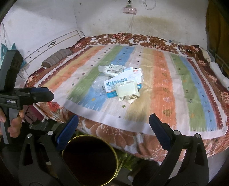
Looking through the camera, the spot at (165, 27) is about 0.765m away.
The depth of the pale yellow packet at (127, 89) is 0.331m.
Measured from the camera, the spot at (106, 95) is 0.398m away.
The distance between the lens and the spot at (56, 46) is 0.957m.
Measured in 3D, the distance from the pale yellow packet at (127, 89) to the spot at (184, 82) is 0.399m.
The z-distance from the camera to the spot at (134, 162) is 0.423m.
